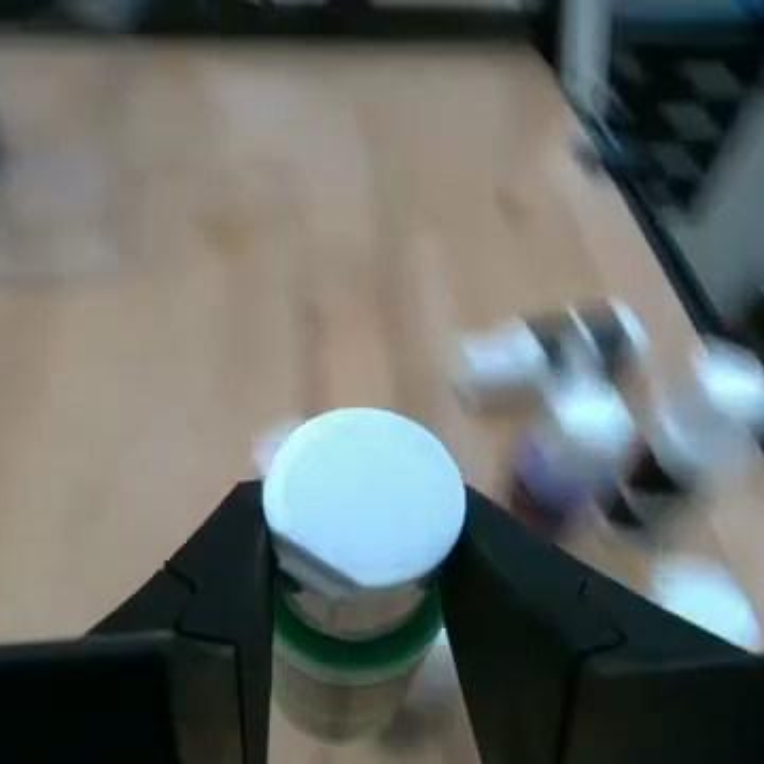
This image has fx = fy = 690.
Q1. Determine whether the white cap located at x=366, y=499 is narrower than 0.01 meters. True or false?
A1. False

